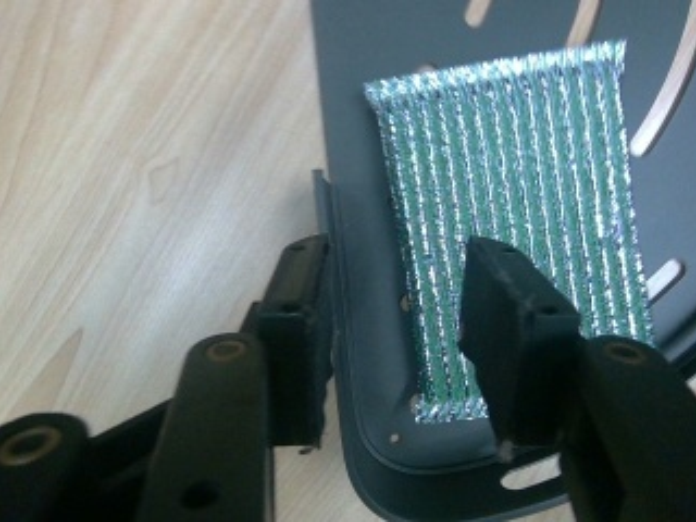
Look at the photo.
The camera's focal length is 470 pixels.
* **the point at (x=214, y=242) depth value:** 20 centimetres
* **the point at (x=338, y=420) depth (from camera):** 19 centimetres
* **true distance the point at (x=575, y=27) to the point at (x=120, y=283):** 21 centimetres
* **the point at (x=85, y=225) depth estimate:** 20 centimetres
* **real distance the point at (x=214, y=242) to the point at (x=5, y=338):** 10 centimetres
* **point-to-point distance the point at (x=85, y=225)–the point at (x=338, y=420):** 13 centimetres
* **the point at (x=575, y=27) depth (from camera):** 18 centimetres
